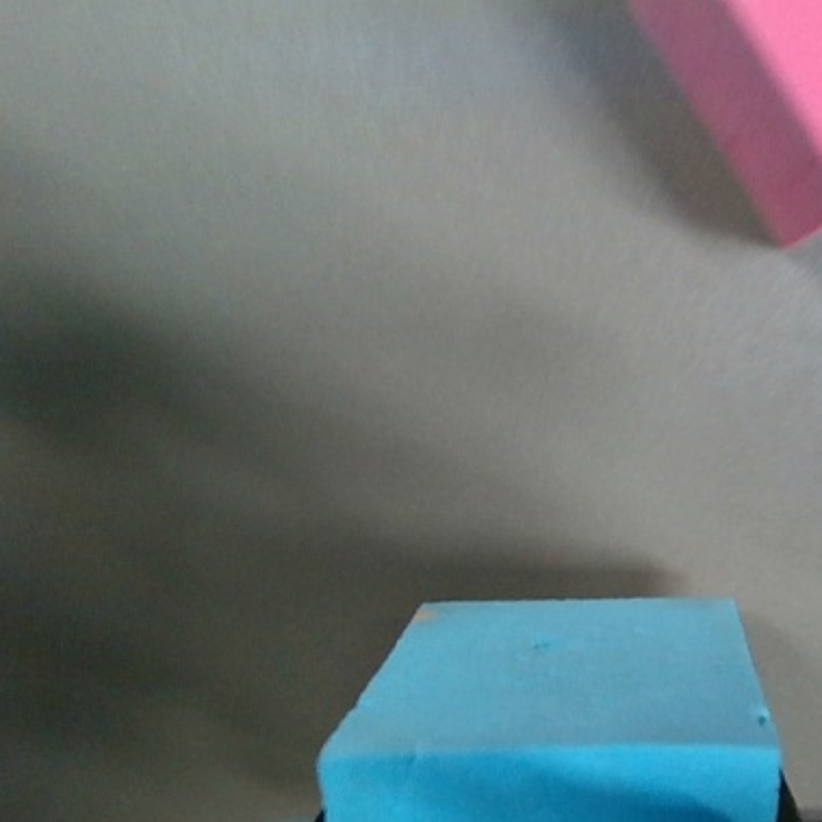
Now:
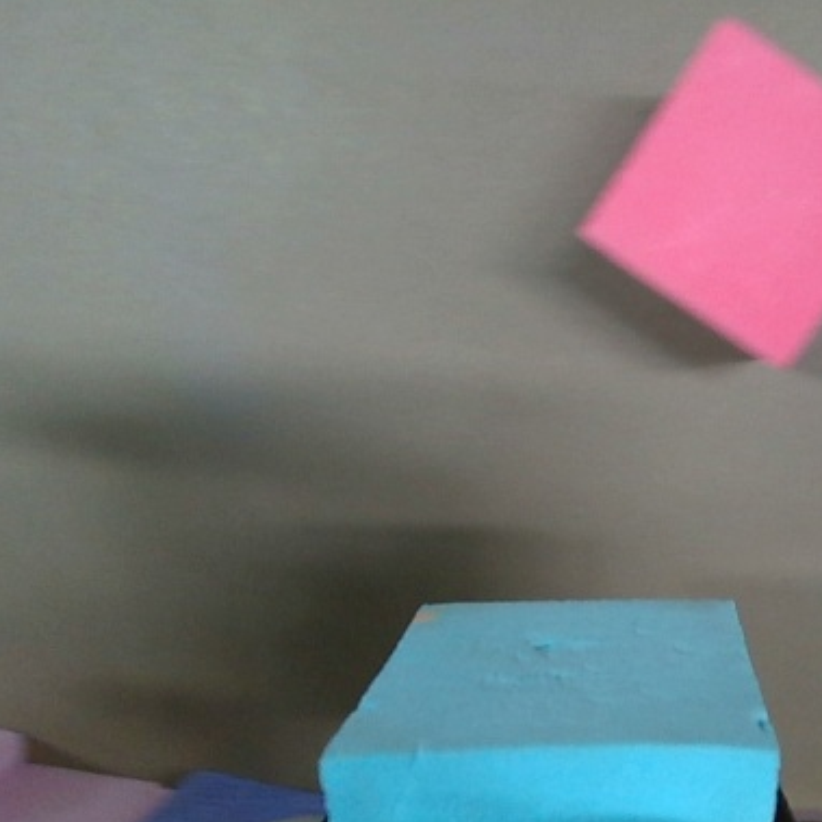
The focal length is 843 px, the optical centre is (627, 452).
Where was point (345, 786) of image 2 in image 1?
moved
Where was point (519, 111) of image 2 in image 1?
out of view
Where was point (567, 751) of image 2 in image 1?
moved
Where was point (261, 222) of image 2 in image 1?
out of view
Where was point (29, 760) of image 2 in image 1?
out of view
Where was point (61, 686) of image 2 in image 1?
out of view
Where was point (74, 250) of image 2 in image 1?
out of view
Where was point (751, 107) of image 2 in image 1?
out of view
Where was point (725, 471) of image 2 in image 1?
[674, 393]
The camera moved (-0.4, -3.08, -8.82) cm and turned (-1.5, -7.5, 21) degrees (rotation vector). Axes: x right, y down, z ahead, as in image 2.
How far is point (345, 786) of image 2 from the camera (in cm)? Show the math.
In image 1: it moved, so can't triangulate
Depth by eye ≈ 11.2 cm
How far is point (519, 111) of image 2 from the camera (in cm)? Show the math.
In image 1: out of view, so can't triangulate
Depth by eye ≈ 25.3 cm
